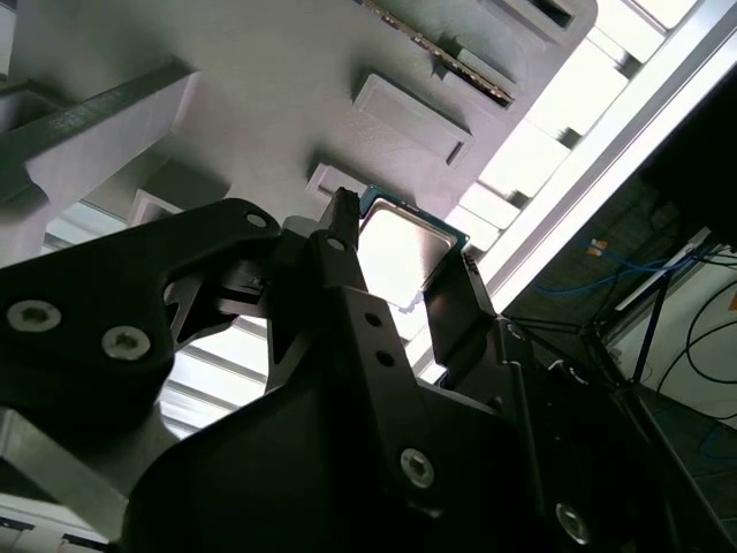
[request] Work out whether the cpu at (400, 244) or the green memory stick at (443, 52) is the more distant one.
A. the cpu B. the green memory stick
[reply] B. the green memory stick
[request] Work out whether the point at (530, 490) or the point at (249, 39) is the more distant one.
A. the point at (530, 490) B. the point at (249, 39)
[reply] B. the point at (249, 39)
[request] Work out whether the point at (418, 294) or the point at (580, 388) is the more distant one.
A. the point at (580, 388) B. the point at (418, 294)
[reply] B. the point at (418, 294)
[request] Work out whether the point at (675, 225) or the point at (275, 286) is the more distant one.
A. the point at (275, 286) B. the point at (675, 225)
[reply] B. the point at (675, 225)
